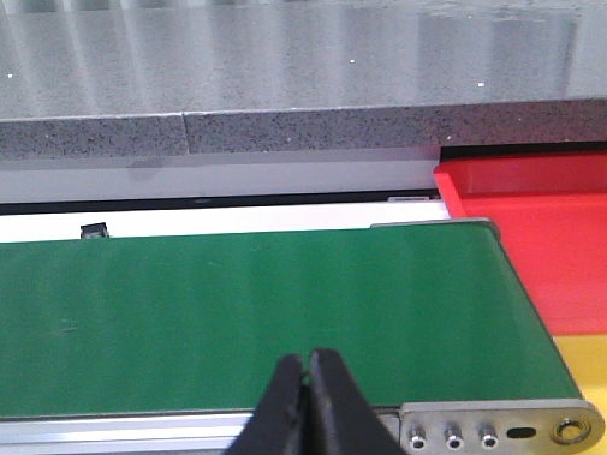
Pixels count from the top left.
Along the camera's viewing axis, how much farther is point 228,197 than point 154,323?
27.1 cm
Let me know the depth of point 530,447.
24.1 cm
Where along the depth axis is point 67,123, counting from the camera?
51.5 cm
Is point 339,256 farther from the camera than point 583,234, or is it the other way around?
point 583,234
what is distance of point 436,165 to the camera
53.2 cm
